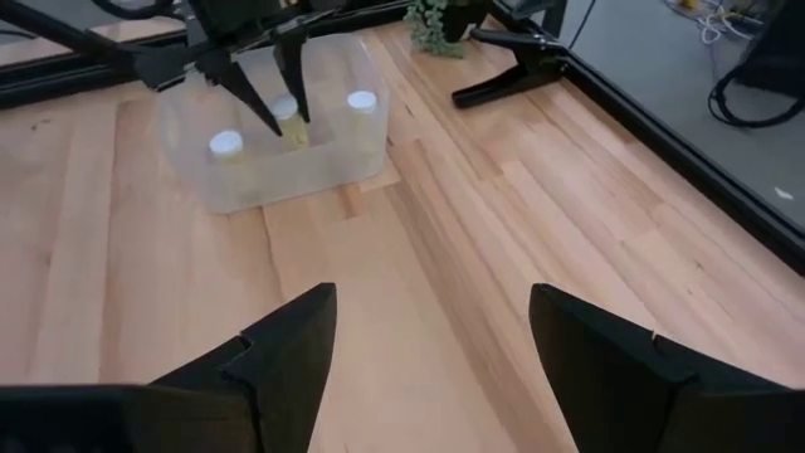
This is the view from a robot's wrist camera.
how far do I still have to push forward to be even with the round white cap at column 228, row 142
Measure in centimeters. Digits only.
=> 25.2
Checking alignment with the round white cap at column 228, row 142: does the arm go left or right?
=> left
